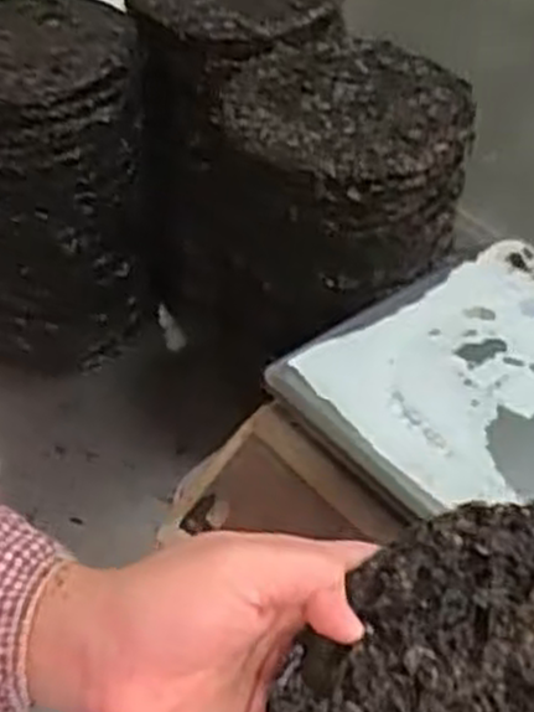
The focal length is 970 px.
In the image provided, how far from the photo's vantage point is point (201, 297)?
1.096m

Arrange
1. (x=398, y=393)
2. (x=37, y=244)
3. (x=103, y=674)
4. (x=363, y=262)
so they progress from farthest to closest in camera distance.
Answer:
(x=37, y=244), (x=363, y=262), (x=398, y=393), (x=103, y=674)

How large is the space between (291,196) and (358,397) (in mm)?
237

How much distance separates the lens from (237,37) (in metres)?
0.914

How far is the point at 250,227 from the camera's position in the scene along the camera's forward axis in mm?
817

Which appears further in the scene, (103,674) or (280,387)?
(280,387)

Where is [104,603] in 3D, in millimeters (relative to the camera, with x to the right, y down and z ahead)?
(-58, 88, 337)

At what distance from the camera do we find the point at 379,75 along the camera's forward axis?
86.7cm

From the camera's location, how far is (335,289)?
32.80 inches

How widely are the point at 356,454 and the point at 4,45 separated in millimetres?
548

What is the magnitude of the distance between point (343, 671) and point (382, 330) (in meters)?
0.345

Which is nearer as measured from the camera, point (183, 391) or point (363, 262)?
point (363, 262)

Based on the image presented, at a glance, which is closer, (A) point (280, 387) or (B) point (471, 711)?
(B) point (471, 711)

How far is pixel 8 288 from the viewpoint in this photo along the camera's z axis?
3.155 ft

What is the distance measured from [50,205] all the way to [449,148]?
0.351 meters

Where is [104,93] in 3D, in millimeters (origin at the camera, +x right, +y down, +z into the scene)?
(-142, -225, 867)

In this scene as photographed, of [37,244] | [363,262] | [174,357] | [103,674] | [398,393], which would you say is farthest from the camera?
[174,357]

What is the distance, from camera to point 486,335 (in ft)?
2.184

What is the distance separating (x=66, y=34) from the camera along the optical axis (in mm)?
919

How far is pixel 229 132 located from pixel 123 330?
0.295 metres

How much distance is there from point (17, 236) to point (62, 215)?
0.052 meters

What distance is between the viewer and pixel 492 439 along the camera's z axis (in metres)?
0.599

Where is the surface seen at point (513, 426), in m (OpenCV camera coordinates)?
(0.149, 0.044, 0.607)
